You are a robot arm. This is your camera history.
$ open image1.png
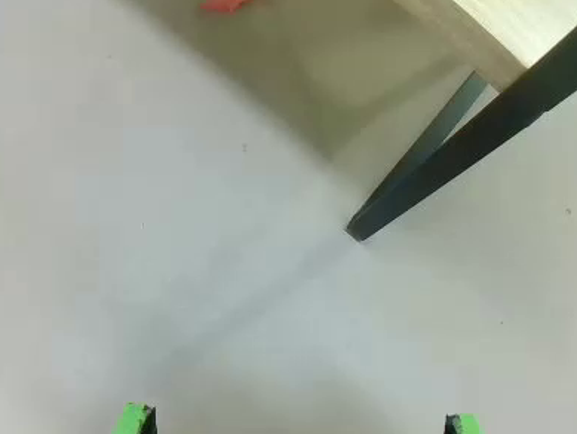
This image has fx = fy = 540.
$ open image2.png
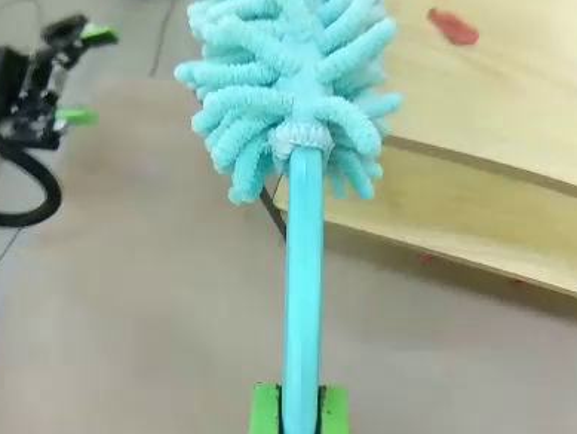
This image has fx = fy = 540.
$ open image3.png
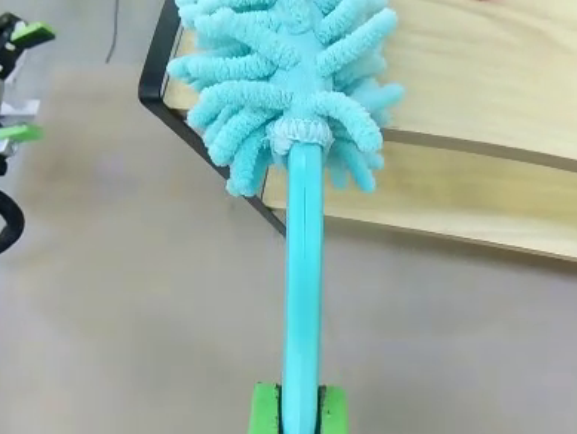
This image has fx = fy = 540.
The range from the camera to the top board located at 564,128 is 20 cm.
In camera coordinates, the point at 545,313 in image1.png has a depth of 25 cm.
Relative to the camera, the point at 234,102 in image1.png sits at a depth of 27 cm.
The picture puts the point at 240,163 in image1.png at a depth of 26 cm.
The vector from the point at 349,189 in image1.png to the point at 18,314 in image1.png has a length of 17 cm.
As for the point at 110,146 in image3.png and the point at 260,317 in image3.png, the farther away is the point at 110,146 in image3.png.
